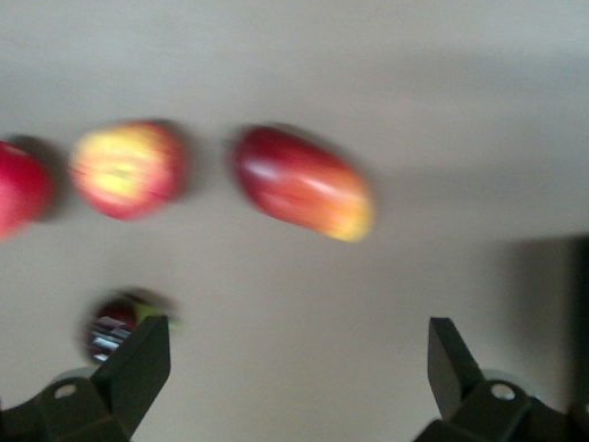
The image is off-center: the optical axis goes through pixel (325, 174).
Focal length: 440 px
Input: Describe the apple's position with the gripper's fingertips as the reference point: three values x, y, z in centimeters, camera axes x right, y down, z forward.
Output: -13.1, -6.5, 15.2
